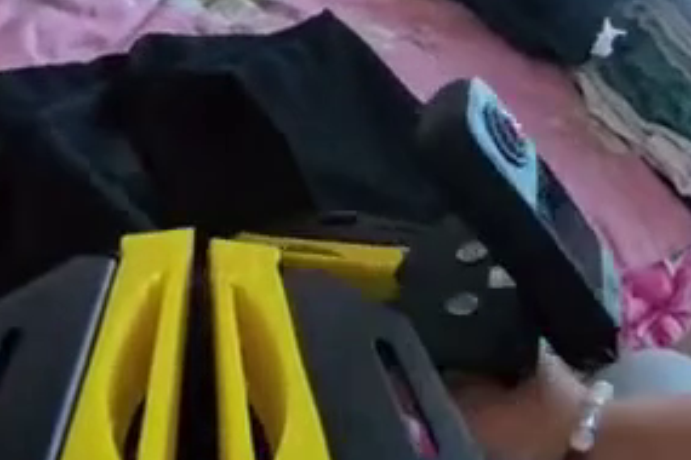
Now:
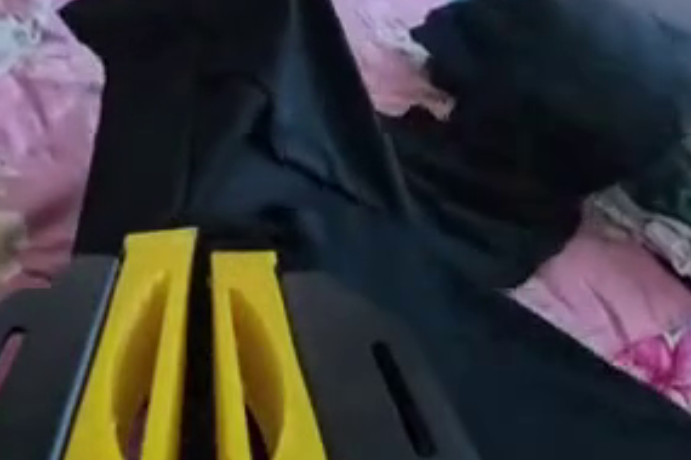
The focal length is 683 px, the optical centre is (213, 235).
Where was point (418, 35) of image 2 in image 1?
out of view
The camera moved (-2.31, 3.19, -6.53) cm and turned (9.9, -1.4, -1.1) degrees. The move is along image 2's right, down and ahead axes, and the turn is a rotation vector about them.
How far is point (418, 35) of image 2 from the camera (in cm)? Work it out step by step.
Same point in image 1: out of view, so can't triangulate
Estimated depth ≈ 103.7 cm
